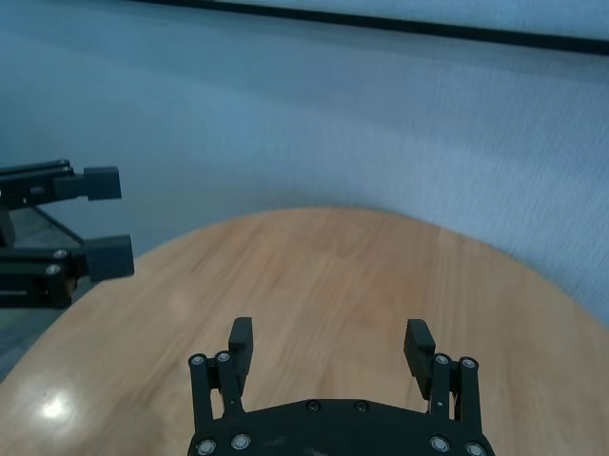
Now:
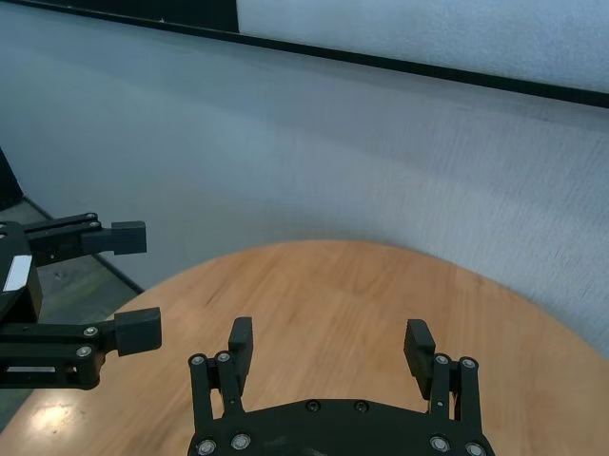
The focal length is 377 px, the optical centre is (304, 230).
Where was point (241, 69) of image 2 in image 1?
[219, 39]
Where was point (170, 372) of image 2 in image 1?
[157, 336]
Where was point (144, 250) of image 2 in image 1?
[118, 195]
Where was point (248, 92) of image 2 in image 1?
[228, 62]
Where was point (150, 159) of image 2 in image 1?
[134, 139]
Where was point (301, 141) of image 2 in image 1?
[282, 109]
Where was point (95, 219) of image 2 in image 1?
[67, 165]
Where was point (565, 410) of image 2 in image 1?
[542, 354]
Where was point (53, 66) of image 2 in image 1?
[29, 48]
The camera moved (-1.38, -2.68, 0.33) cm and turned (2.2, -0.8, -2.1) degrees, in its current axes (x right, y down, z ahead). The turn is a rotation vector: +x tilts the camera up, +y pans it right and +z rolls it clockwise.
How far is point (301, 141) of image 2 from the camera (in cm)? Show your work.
In image 1: (282, 109)
Lens distortion: small
Without the rotation = (282, 109) rotated by (-2.2, 0.8, 2.1) degrees = (292, 124)
Shift in y = 124 − 141 = -17 px
Pixels from centre = 124 − 230 = -106 px
Depth = (focal length × move down − pixels from centre × move ahead) / shift = (377 × (-2.68) − (-106) × 0.33) / (-17) = (-1010.36 − (-34.98)) / (-17) = -975.38 / (-17) = 57.4 cm
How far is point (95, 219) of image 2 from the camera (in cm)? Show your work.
In image 1: (67, 165)
Lens distortion: small
Without the rotation = (67, 165) rotated by (-2.2, 0.8, 2.1) degrees = (78, 172)
Shift in y = 172 − 219 = -47 px
Pixels from centre = 172 − 230 = -58 px
Depth = (focal length × move down − pixels from centre × move ahead) / shift = (377 × (-2.68) − (-58) × 0.33) / (-47) = (-1010.36 − (-19.14)) / (-47) = -991.22 / (-47) = 21.1 cm
